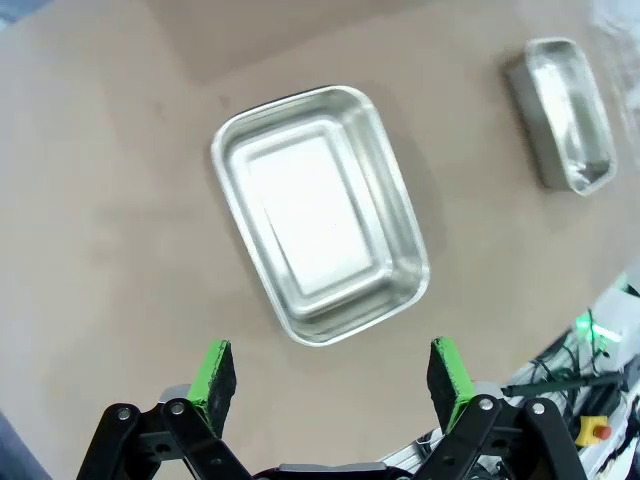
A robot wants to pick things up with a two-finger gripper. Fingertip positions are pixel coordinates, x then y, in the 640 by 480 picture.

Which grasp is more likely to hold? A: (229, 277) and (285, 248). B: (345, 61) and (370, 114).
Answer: A

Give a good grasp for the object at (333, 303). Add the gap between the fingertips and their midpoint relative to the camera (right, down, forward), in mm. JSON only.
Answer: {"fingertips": [[360, 199], [405, 179]], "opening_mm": 47, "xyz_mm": [54, -48, 304]}

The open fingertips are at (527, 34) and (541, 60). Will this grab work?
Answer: Yes

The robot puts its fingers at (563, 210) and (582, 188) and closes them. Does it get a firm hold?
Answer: No

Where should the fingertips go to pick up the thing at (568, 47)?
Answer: [[525, 37], [536, 63]]

